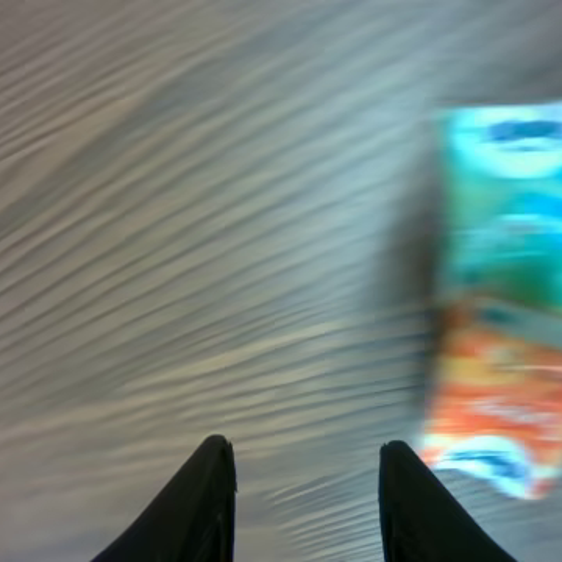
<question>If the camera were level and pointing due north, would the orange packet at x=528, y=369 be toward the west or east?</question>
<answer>east</answer>
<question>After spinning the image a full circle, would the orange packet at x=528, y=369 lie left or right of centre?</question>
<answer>right</answer>
